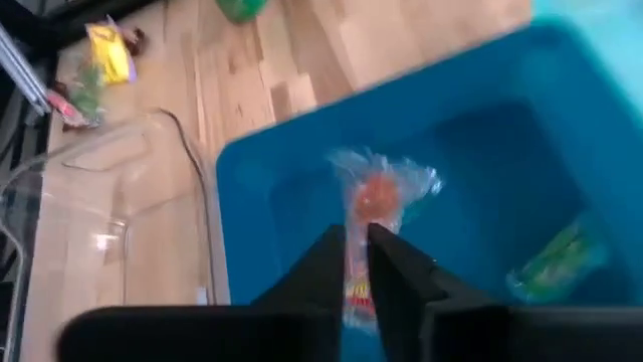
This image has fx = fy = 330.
[request] Before grasping the green packet at 551,264, what lateral and vertical alignment move is needed in centimetres? A rough figure will do.
[reply] 13 cm right, 7 cm down
[request] please estimate depth for the green packet at 551,264
Use centimetres. A rough figure will do.
[reply] approximately 21 cm
